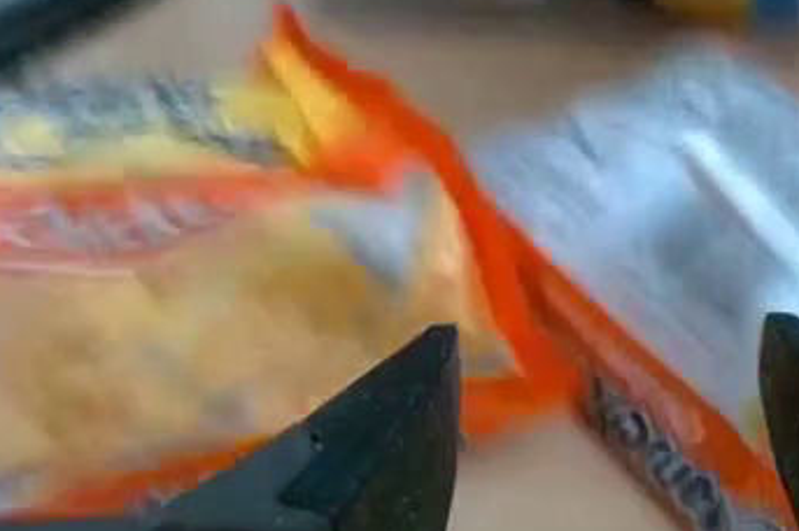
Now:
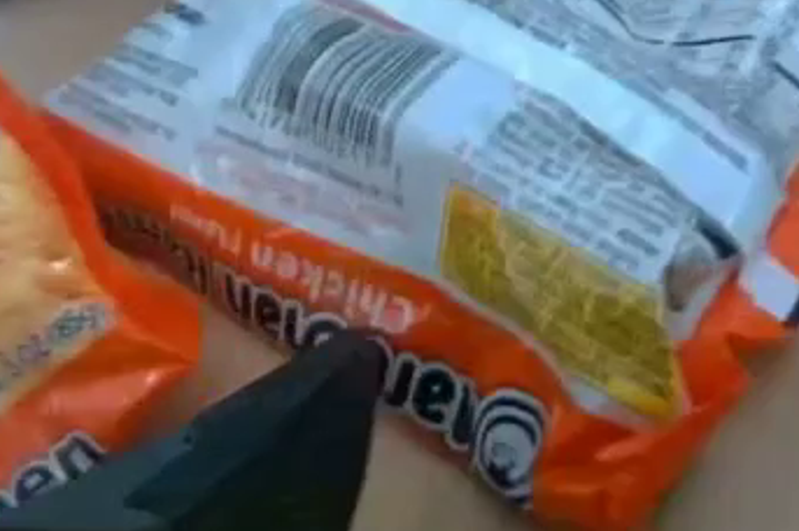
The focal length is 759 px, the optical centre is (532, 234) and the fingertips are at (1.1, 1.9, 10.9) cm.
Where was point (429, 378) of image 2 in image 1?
[697, 480]
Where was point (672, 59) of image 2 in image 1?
out of view
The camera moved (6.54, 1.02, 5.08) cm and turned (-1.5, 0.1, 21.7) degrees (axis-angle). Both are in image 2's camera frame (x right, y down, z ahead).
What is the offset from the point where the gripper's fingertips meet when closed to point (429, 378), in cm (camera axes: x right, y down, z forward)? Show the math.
Match in image 1: (697, 480)
Lens distortion: small
Corrected for the turn = (697, 480) rotated by (1.5, -0.1, -21.7) degrees = (769, 381)
Parallax in x = 769 - 429 = 340 px
Pixels from centre = 769 - 532 = 237 px
Depth = (focal length * move right - pixels from centre * move ahead) / parallax = (759 * 6.54 - 237 * 5.08) / 340 = (4963.86 - 1203.96) / 340 = 3759.9 / 340 = 11.1 cm
Right of the camera = (x - centre x) * depth / focal length = (429 - 532) * 11.1 / 759 = -1.5 cm
Down from the camera = (y - centre y) * depth / focal length = (378 - 234) * 11.1 / 759 = 2.1 cm
Offset = (right, down, depth) - fingertips = (-1.5, 2.1, 11.1) - (1.1, 1.9, 10.9) = (-2.6, 0.2, 0.2) cm
Between the fingers? maybe
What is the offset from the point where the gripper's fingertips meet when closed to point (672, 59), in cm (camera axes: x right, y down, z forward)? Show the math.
Match in image 1: out of view, so can't triangulate
Depth ~ 11.4 cm
Right of the camera = (x - centre x) * depth / focal length = (672 - 532) * 11.4 / 759 = 2.1 cm
Down from the camera = (y - centre y) * depth / focal length = (59 - 234) * 11.4 / 759 = -2.6 cm
Offset = (right, down, depth) - fingertips = (2.1, -2.6, 11.4) - (1.1, 1.9, 10.9) = (1.0, -4.5, 0.5) cm
Between the fingers? no
